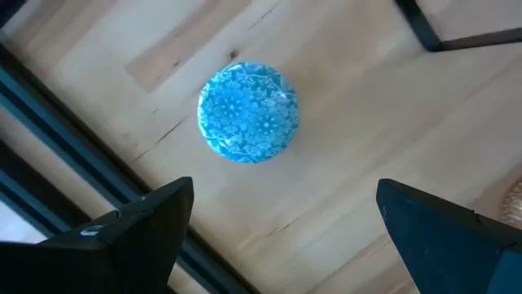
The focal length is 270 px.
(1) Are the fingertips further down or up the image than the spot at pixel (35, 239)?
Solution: The fingertips are further up in the image.
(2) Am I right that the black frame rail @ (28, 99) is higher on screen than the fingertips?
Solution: Yes.
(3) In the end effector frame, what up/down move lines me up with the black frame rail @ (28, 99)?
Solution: Looks like 28 mm up.
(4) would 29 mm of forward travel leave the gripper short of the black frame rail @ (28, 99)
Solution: yes
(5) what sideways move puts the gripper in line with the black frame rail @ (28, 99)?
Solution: 163 mm left.
